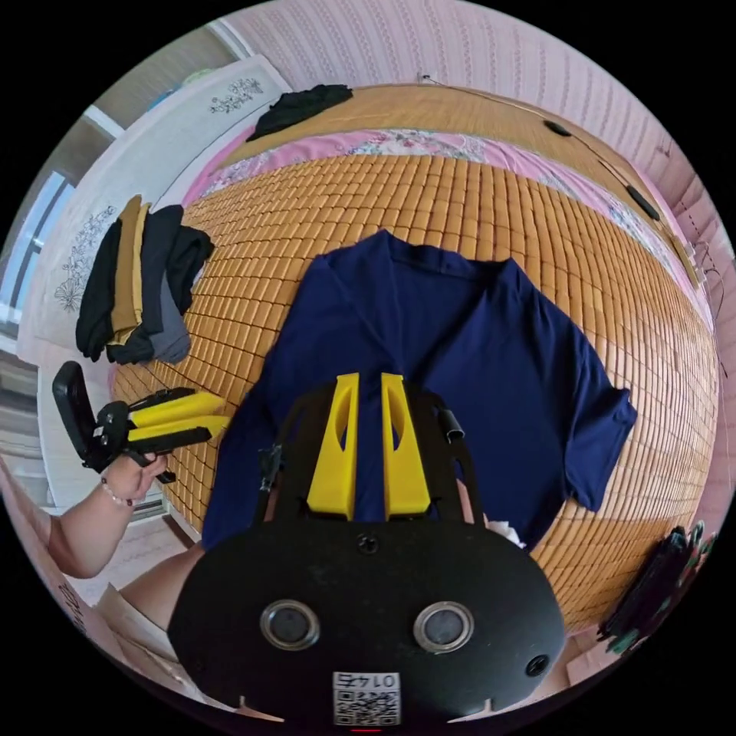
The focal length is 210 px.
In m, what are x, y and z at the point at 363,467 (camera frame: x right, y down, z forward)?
(-0.007, 0.110, 0.246)

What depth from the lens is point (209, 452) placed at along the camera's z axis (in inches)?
11.81

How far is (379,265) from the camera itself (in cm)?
27.2

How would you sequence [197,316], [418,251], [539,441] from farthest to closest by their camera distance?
[197,316], [418,251], [539,441]

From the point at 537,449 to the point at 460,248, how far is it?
0.293m

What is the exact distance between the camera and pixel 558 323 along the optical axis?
0.207 m

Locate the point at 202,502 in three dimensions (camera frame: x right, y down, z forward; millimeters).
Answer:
(-319, 240, 293)

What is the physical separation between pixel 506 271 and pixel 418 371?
176mm

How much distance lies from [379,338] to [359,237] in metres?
0.184

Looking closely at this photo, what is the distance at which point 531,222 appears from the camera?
24.8 centimetres

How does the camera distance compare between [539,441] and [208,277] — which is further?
[208,277]

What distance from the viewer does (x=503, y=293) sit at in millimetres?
229

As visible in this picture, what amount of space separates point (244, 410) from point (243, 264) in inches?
11.10

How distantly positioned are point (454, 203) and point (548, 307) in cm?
23.3

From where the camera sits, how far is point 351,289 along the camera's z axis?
0.278m

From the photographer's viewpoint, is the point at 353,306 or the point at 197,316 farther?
the point at 197,316

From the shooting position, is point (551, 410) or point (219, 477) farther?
point (219, 477)

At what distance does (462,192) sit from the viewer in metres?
0.281

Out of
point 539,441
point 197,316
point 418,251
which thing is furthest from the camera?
point 197,316

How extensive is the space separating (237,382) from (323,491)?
1.039 ft

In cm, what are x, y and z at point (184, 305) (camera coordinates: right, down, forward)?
(-40.5, -15.3, 35.2)

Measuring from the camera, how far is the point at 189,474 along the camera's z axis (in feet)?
1.007

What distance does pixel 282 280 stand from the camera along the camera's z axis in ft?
1.049
